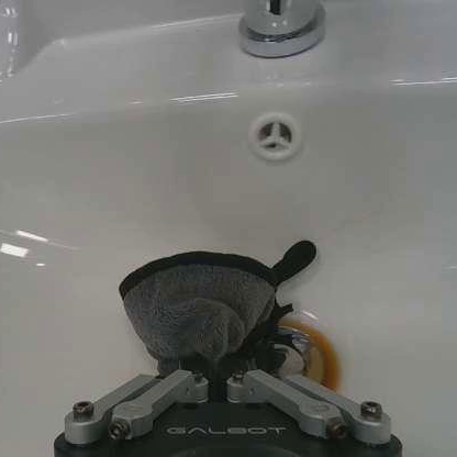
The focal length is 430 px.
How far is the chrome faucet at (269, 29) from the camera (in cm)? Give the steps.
Physical size: about 4.8 cm
Edge pixels: (240, 29), (324, 29)
Apparent size = 324 - 240 = 84 px
Distance = focal length * physical size / apparent size = 430 * 4.8 / 84 = 24.6 cm
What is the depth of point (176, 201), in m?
0.276
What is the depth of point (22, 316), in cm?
30.1
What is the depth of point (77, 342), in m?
0.291
